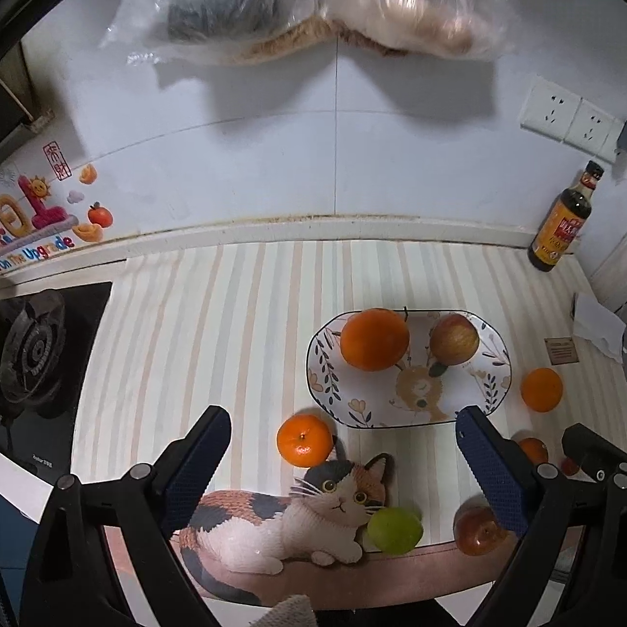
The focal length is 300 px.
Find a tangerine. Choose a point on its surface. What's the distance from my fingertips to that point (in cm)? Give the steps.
Where the fingertips would meet: pixel (341, 401), depth ≈ 13.1 cm
Tangerine: pixel (304, 441), depth ≈ 30.3 cm
Ahead = object depth - fingertip depth = 30.3 - 13.1 = 17.2 cm
Right of the fingertips ≈ -4.0 cm
Down from the fingertips ≈ 9.2 cm
Distance = √(ahead² + right² + down²) = √(17.2² + (-4.0)² + 9.2²) = 19.9 cm
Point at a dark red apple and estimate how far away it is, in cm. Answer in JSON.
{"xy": [478, 532], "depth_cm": 24.3}
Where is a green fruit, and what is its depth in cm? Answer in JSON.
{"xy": [395, 530], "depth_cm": 25.5}
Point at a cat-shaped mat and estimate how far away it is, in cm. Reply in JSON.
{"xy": [290, 520], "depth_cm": 29.7}
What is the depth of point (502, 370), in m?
0.373
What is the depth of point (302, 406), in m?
0.369
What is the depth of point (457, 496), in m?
0.311
